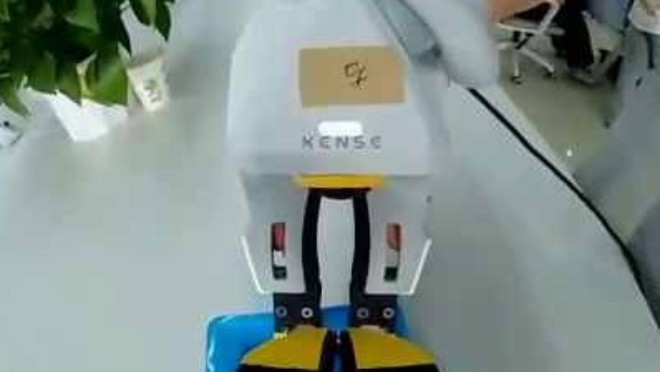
Q1. I'd like the distance from the camera to the tan sticker.
a. 13.4 cm
b. 8.6 cm
c. 21.0 cm
A1. b.

Q2. Can u tell how long the tan sticker is
a. 2.6 cm
b. 4.9 cm
c. 9.0 cm
d. 16.7 cm
A2. a.

